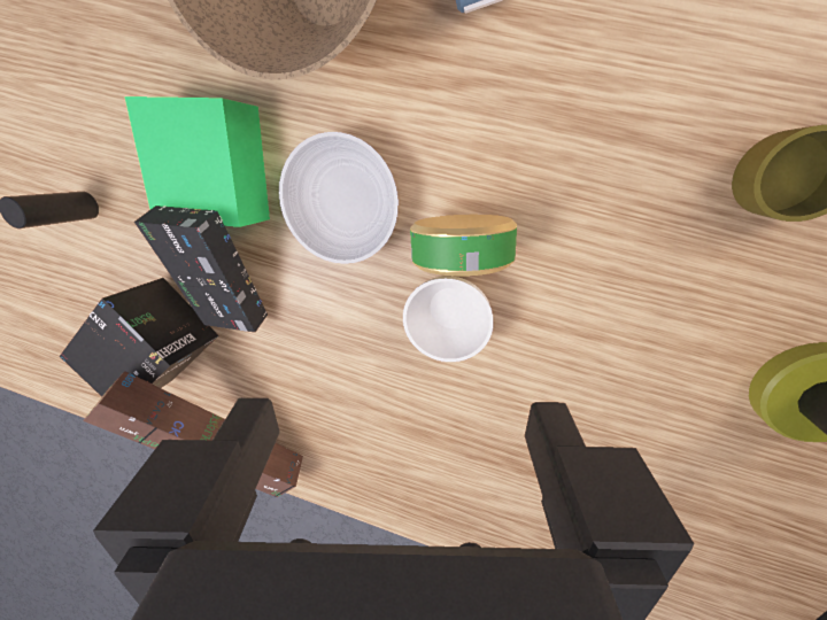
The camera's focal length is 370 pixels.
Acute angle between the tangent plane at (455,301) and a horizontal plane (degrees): 0
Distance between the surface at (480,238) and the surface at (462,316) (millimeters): 121
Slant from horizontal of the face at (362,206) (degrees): 0
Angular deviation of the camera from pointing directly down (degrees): 25
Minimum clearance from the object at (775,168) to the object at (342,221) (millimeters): 257
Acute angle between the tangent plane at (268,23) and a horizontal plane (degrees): 58
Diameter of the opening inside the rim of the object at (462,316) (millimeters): 76
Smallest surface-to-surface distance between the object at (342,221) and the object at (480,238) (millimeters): 18
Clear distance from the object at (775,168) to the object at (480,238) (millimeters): 161
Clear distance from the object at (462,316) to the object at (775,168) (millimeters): 200
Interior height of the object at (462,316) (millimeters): 34
